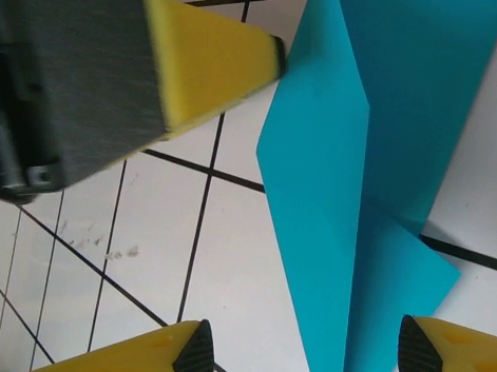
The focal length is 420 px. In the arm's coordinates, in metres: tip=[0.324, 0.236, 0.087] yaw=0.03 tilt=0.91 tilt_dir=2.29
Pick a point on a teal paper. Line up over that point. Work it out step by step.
Teal paper: at (401, 24)
Going straight down, the gripper lands at: (433, 311)
Offset right in the image ≈ 0.002 m
Offset up in the image ≈ 0.106 m
Image right, in the arm's axes = (cos(yaw), sin(yaw)) = (cos(0.03), sin(0.03)) = (1.000, 0.030)
Image up, in the arm's axes = (-sin(yaw), cos(yaw)) = (-0.030, 1.000)
Move = offset right × image right + offset up × image up = 0.002 × (1.000, 0.030) + 0.106 × (-0.030, 1.000) = (-0.001, 0.106) m
New position = tip + move = (0.324, 0.236) + (-0.001, 0.106) = (0.323, 0.342) m
Distance to move = √((-0.001)² + 0.106²) = 0.106 m
Lined up already (within 0.02 m)? 0.106 ≥ 0.02, so no
